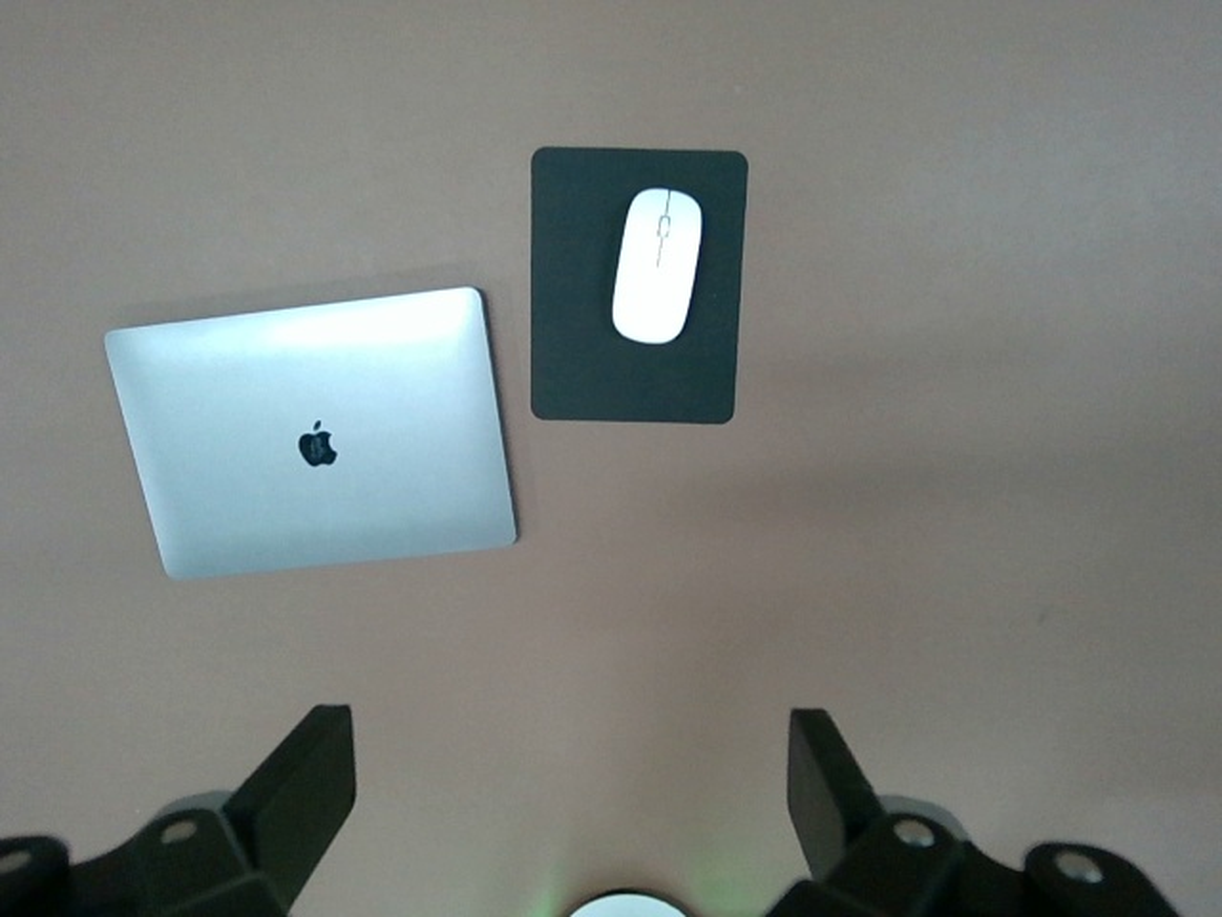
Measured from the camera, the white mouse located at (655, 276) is 559 mm away.
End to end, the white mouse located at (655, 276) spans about 114 mm.
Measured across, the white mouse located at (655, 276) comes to 58 mm.
